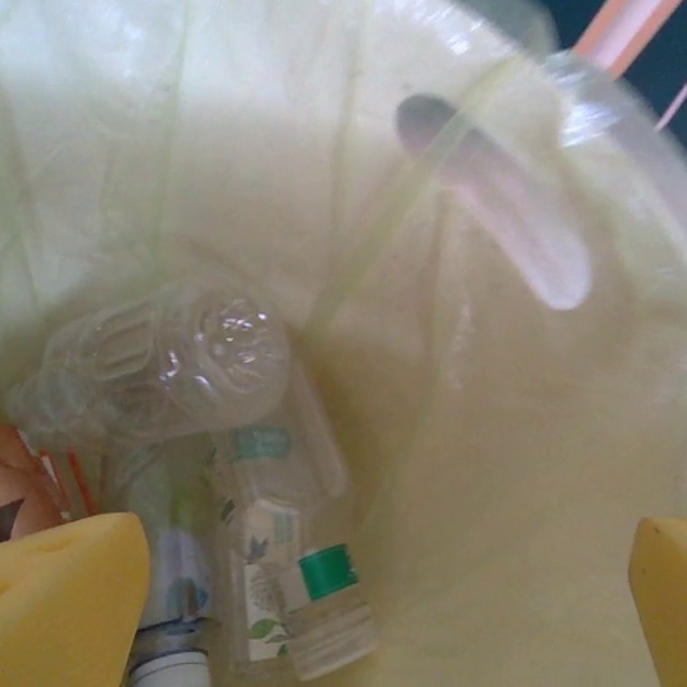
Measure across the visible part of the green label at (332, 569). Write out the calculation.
Real size ≈ 2.3 cm
Opposite edges: (303, 581), (350, 563)
Size in pixels = √((350 − 303)² + (581 − 563)²) = 50 px
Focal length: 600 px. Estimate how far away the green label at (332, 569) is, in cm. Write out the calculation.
Distance = focal length × real size / size in pixels = 600 × 2.3 / 50 = 27.6 cm
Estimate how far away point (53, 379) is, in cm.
27.8
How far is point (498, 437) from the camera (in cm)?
22.0
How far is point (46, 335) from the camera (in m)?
0.270
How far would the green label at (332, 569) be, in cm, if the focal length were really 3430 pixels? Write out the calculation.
Distance = focal length × real size / size in pixels = 3430 × 2.3 / 50 = 157.8 cm
